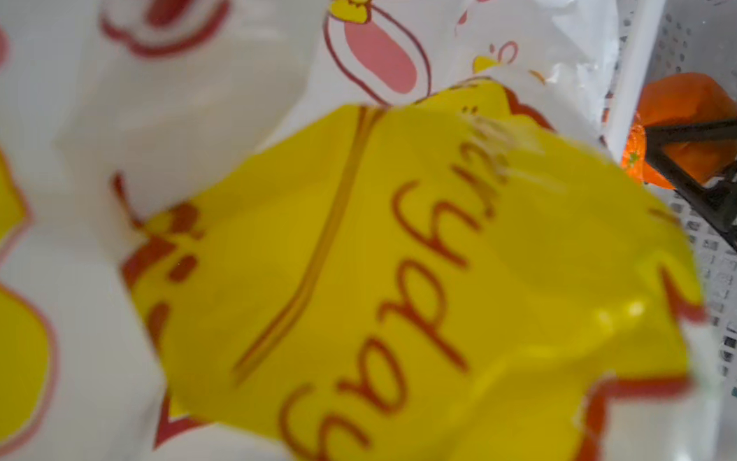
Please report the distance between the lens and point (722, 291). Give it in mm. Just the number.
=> 378
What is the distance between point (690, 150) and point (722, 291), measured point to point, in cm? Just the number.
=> 11.7
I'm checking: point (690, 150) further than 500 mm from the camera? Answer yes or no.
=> no
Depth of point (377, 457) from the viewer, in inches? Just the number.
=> 2.7
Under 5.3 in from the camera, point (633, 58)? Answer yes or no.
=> no
